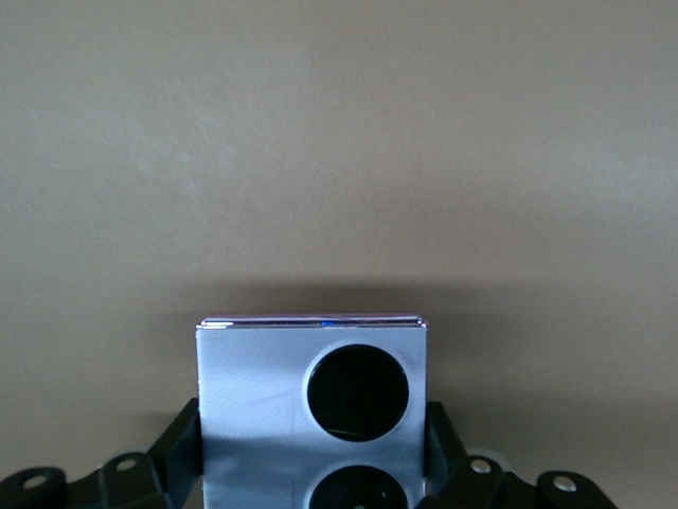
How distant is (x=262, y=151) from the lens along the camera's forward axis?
0.537 feet

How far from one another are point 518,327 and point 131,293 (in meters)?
0.164

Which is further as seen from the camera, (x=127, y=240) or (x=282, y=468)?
(x=127, y=240)

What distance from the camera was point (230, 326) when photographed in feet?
0.417

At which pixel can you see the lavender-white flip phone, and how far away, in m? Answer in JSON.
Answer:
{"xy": [265, 393], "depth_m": 0.128}

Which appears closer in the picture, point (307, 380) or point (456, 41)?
point (307, 380)

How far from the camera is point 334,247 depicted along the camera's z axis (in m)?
0.170

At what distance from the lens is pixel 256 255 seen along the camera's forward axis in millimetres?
166

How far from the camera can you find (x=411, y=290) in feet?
0.574

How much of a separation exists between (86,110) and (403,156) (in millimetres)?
124

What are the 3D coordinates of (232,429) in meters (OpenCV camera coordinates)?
(-0.035, 0.054, 0.129)

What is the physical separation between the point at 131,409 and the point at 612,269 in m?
0.217

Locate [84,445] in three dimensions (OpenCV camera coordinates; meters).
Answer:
(-0.103, 0.074, 0.162)

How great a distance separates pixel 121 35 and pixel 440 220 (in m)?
0.144

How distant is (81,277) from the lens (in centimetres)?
15.8

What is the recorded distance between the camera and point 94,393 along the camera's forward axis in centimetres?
16.1

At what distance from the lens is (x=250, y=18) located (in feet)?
0.525

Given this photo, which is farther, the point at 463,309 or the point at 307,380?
the point at 463,309
